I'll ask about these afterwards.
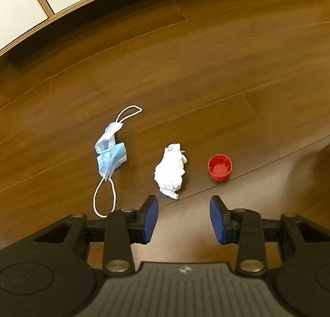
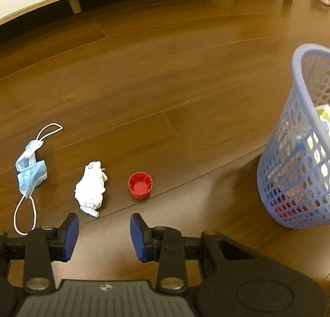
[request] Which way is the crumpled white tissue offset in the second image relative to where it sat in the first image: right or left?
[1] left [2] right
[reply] 1
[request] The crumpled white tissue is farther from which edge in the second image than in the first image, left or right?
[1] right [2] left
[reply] 1
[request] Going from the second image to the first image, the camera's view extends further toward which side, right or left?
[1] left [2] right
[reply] 1
